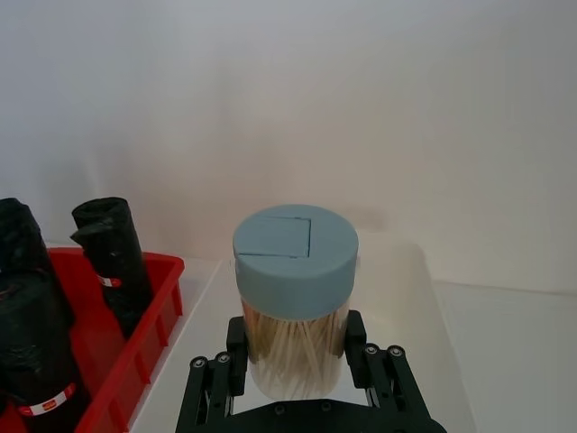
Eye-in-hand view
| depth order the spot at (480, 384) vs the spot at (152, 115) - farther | spot at (152, 115) |
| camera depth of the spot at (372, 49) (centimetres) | 35 |
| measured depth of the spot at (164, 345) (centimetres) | 39 |
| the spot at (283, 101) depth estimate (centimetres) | 39 |
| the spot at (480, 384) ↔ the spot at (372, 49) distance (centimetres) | 35 |
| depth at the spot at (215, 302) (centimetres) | 32 |
